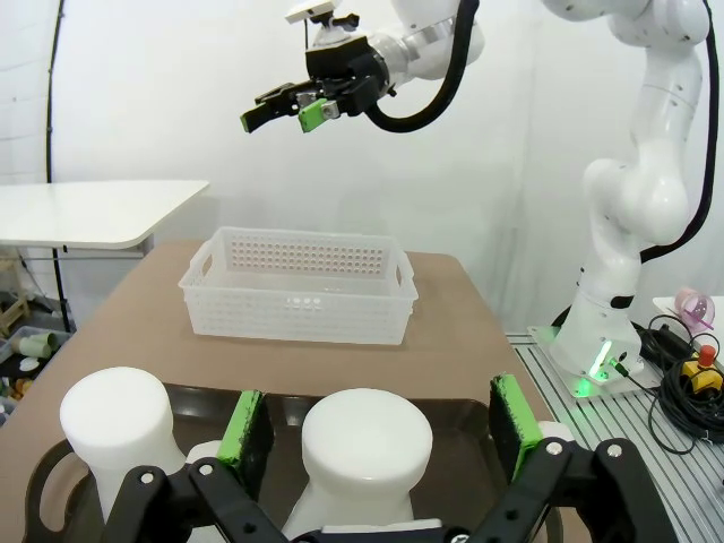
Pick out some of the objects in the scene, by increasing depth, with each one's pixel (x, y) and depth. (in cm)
- white plastic bottle: [118, 421], 13.6 cm
- dark brown tray: [464, 477], 32.5 cm
- white plastic basket: [251, 283], 62.9 cm
- pink transparent plastic object: [696, 309], 76.2 cm
- white table: [104, 215], 88.3 cm
- green cup: [28, 347], 139.3 cm
- green cup: [50, 338], 147.5 cm

